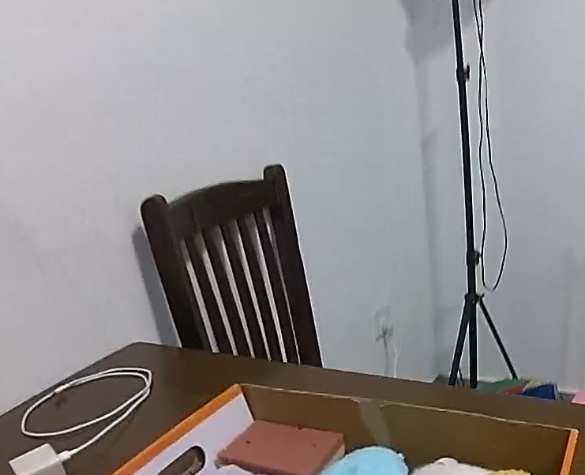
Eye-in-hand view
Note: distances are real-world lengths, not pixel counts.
Point (301,196) and point (380,132) are 0.45 m apart.
The distance between the lens and point (417,273) is 1.96 m.
Between point (376,215) and point (301,196), the one that comes first in depth is point (301,196).
Between point (81,219) and point (380,132), the more distant from the lens is point (380,132).
